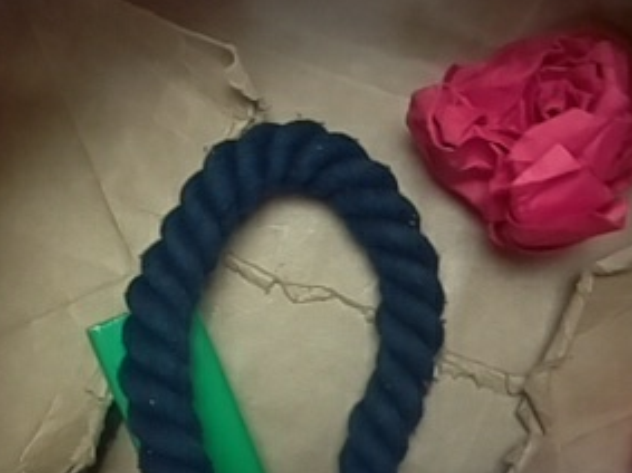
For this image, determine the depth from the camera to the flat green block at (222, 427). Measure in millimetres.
I'd estimate 193 millimetres.
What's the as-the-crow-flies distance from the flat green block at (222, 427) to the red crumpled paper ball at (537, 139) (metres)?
I get 0.104 metres.
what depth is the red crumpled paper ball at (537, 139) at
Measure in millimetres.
The camera is 171 millimetres from the red crumpled paper ball at (537, 139).
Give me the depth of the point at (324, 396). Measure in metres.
About 0.211 metres from the camera.
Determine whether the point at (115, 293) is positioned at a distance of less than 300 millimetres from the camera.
Yes
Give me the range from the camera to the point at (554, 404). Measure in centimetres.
Estimated at 21.3 centimetres.
